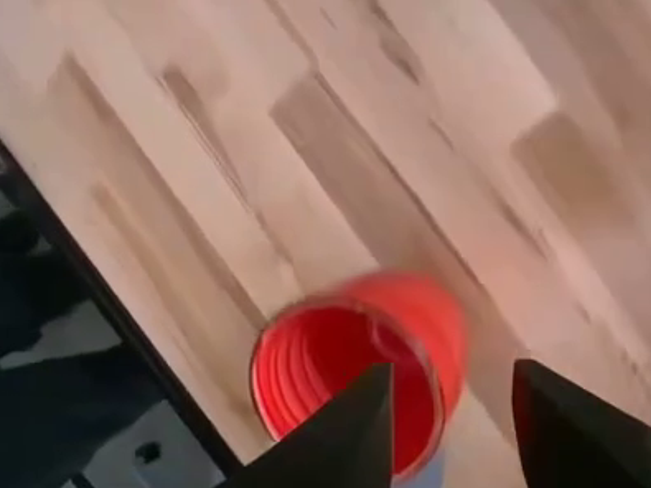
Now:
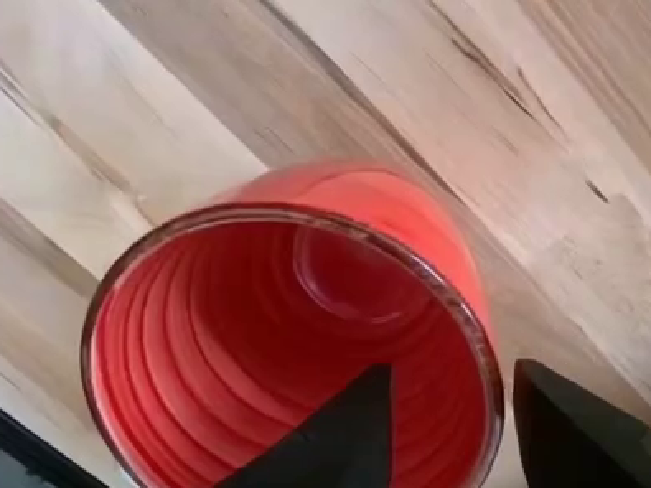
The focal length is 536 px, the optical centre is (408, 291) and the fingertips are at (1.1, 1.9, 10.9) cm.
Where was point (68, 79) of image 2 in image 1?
[273, 194]
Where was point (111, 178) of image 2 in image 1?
[285, 255]
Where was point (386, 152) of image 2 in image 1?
[449, 267]
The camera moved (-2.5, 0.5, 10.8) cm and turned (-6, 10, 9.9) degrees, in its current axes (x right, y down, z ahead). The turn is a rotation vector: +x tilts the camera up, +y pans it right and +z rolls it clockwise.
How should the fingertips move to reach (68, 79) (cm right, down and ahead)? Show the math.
In image 1: (273, 194)
Lens distortion: small
Corrected for the turn = (273, 194) rotated by (6, -10, -9.9) degrees = (142, 162)
Disparity in y = 162 - 79 = 83 px
Pixels from centre = 162 - 291 = -129 px
Depth = (focal length · move down - pixels from centre · move ahead) / disparity = (536 · 0.5 - (-129) · 10.8) / 83 = (268 - (-1393.2)) / 83 = 1661.2 / 83 = 20.0 cm
Right of the camera ≈ -12.9 cm
Down from the camera ≈ -8.0 cm
Offset = (right, down, depth) - fingertips = (-12.9, -8.0, 20.0) - (1.1, 1.9, 10.9) = (-14.0, -9.9, 9.1) cm
Is that point where the fingertips would close? no
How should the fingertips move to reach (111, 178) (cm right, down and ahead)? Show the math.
In image 1: (285, 255)
Lens distortion: too large to triangulate
Estimated depth ≈ 20.5 cm
Right of the camera ≈ -11.5 cm
Down from the camera ≈ -4.4 cm
Offset = (right, down, depth) - fingertips = (-11.5, -4.4, 20.5) - (1.1, 1.9, 10.9) = (-12.6, -6.3, 9.6) cm
Is that point where the fingertips would close? no
